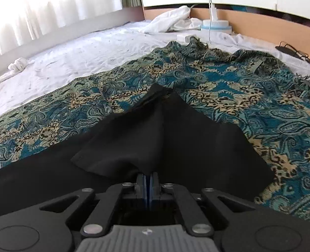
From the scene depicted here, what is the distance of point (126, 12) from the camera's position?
1434 mm

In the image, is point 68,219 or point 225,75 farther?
point 225,75

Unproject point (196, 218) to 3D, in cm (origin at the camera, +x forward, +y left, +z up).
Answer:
(6.2, -1.5, -3.4)

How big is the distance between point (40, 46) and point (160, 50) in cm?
125.6

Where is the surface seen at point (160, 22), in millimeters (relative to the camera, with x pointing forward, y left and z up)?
(815, -31, 510)

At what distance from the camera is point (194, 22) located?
0.807m

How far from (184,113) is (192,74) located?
7.04 inches

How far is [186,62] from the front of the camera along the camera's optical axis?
1.492 ft

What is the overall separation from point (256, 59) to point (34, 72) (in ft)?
2.939

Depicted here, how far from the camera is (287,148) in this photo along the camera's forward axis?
0.192 m

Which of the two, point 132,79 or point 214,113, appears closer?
point 214,113

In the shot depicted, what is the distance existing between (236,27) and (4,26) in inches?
64.97

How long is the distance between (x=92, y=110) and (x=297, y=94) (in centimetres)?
39.9

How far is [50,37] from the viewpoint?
1.232m

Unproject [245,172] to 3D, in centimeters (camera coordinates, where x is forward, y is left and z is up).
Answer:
(15.6, -8.5, -4.3)

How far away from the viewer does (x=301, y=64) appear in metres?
0.366

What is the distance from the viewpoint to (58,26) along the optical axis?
1.227m

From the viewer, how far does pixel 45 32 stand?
119.0 cm

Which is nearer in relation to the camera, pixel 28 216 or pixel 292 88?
pixel 28 216

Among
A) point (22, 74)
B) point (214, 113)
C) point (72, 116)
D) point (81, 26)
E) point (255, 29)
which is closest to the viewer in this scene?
point (214, 113)

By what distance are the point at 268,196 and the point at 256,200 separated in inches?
0.85

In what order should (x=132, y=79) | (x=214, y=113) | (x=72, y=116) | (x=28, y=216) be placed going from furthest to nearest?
1. (x=132, y=79)
2. (x=72, y=116)
3. (x=214, y=113)
4. (x=28, y=216)

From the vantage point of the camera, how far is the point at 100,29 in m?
1.410
